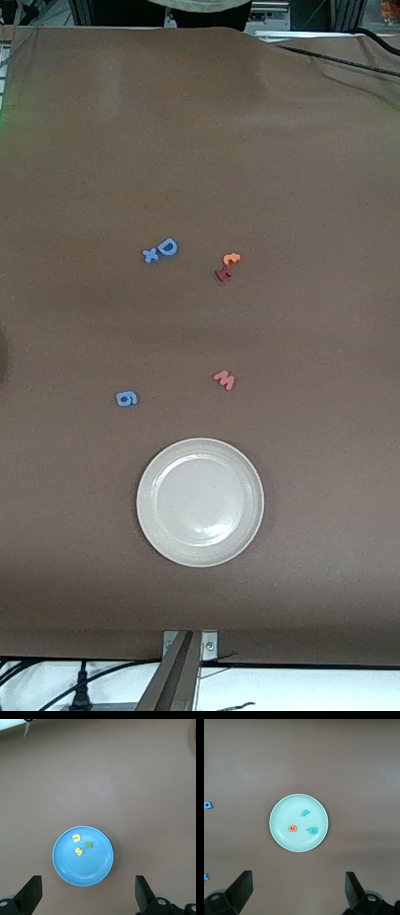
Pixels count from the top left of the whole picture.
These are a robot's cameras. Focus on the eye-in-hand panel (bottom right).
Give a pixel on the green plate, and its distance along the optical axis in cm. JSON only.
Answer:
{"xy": [285, 810], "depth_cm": 55.4}

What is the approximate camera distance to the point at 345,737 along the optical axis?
520 mm

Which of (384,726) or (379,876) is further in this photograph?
(379,876)

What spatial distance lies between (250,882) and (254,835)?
447 mm

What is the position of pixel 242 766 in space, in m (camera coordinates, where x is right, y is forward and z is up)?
(-0.204, 0.550, 0.172)

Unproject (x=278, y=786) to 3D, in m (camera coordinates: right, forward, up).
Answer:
(-0.080, 0.551, 0.106)

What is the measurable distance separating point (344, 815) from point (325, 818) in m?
0.073

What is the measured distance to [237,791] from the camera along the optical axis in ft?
1.841

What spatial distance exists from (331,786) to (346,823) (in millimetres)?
140

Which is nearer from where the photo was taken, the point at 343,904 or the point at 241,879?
the point at 241,879

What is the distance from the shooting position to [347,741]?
521 millimetres

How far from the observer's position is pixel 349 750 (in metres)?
0.524

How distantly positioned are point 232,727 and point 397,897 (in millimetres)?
849

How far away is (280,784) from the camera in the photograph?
55.0cm

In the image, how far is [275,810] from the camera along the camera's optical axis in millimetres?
541

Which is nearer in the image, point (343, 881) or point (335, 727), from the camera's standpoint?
point (335, 727)

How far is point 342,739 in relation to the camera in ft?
1.710

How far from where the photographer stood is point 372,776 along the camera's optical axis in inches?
20.84
